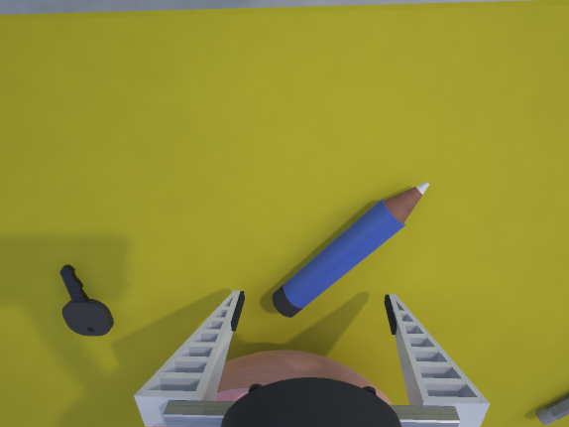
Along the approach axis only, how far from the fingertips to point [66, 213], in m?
0.014 m.

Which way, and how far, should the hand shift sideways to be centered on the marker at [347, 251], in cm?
Right: 1.5 cm.

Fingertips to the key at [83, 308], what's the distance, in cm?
13.1 cm.

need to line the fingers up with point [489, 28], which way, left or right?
Right.

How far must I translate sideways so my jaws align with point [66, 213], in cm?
Left: 12.1 cm.

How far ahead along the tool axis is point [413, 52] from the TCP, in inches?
0.6 in.

